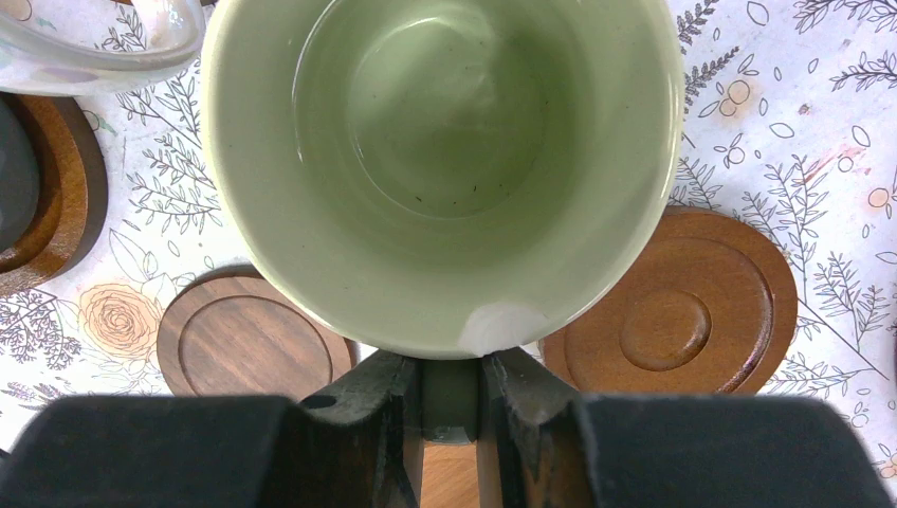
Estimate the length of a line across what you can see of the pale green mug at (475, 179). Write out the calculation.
Actual size ~ 8.3 cm
Edges: (218, 179), (671, 179)
Size in pixels = 671 - 218 = 453 px
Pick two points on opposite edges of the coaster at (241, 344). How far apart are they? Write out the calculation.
Actual size ~ 8.3 cm
Edges: (159, 333), (345, 341)
Size in pixels = sqrt((345 - 159)**2 + (341 - 333)**2) = 186 px
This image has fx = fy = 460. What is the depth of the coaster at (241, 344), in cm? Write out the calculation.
Depth = focal length * actual size / size in pixels = 460 * 8.3 / 186 = 20.5 cm
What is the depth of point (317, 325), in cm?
20.1
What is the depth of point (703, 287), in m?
0.192
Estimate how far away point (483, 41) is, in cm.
12.7
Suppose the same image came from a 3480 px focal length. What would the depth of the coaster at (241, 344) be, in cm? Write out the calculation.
Depth = focal length * actual size / size in pixels = 3480 * 8.3 / 186 = 155.3 cm
